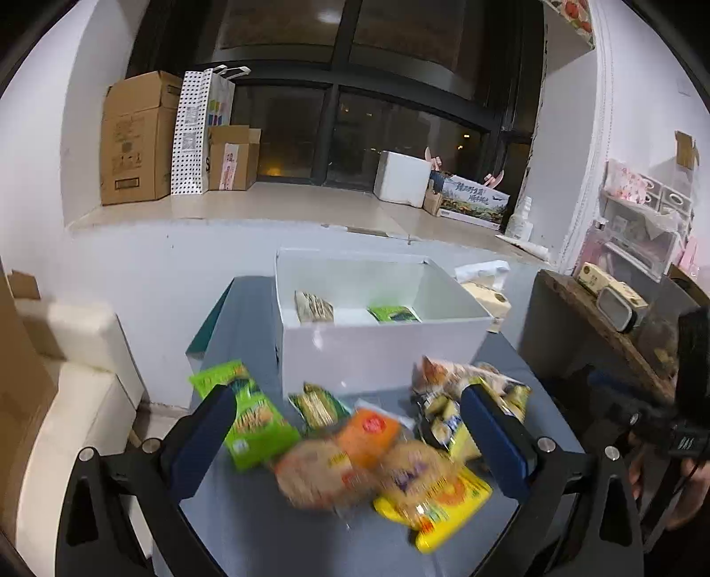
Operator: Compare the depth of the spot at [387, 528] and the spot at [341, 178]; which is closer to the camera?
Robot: the spot at [387, 528]
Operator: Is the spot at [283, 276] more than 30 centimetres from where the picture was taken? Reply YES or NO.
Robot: YES
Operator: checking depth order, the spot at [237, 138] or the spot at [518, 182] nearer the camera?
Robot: the spot at [237, 138]
